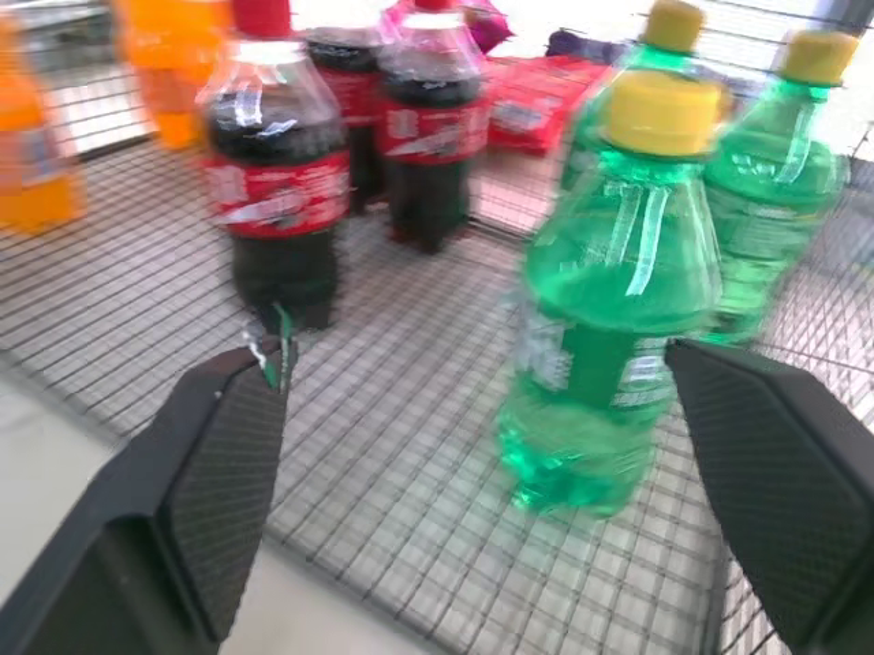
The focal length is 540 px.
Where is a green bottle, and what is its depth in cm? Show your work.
Position in the image: (615, 302)
Endpoints: (524, 277), (712, 309)
Apparent span = sqrt((712 - 524)^2 + (309 - 277)^2) = 191 px
Physical span: about 5.8 cm
Distance = focal length * physical span / apparent span = 540 * 5.8 / 191 = 16.4 cm
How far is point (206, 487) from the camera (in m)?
0.064
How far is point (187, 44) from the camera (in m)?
0.393
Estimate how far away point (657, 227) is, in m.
0.154
